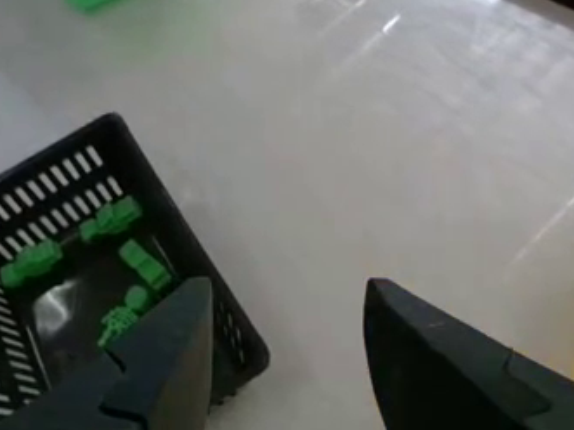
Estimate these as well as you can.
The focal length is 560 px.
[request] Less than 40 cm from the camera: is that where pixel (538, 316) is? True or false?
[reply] True.
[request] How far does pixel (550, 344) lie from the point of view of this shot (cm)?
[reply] About 25.3 cm.
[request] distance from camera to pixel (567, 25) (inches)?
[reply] About 13.6 in.
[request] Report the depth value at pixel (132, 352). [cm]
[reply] About 7.3 cm.
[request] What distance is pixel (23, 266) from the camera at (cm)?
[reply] About 28.4 cm.
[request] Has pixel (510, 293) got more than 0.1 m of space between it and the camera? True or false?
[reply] True.
